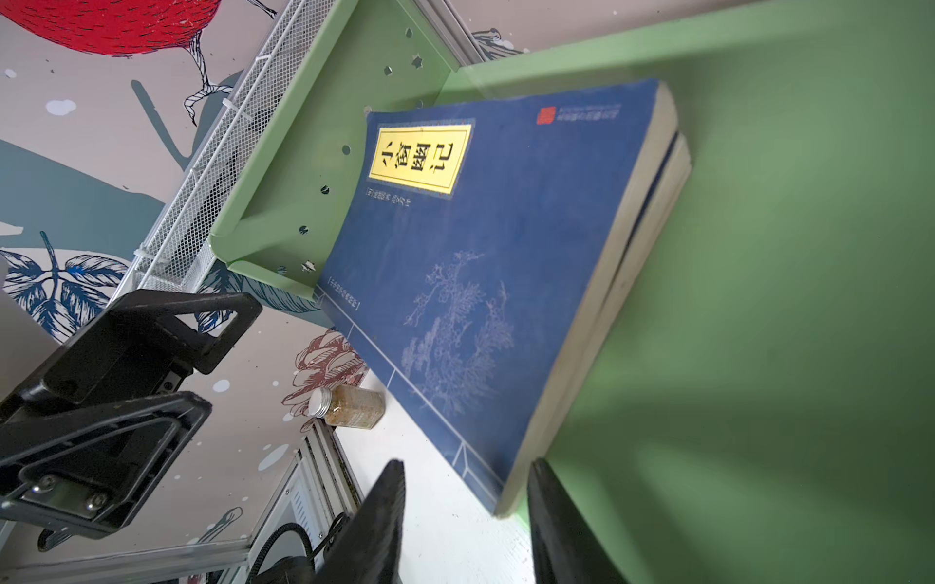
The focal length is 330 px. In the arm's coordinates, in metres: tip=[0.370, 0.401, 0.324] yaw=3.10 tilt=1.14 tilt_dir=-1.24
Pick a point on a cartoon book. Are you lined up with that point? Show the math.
Cartoon book: pixel (491, 250)
Going straight down, the gripper lands at: (487, 476)
Error right in the picture: about 0.013 m
Error up in the picture: about 0.071 m
Picture right, in the arm's axes = (cos(yaw), sin(yaw)) = (cos(3.10), sin(3.10)) = (-0.999, 0.042)
Picture up, in the arm's axes = (-sin(yaw), cos(yaw)) = (-0.042, -0.999)
Move = error right * picture right + error up * picture up = 0.013 * (-0.999, 0.042) + 0.071 * (-0.042, -0.999) = (-0.016, -0.070) m
Target = tip + move = (0.370, 0.401) + (-0.016, -0.070) = (0.354, 0.331) m
Distance to move = sqrt((-0.016)^2 + (-0.070)^2) = 0.072 m
Lined up (within 0.02 m)? 0.072 >= 0.02, so no
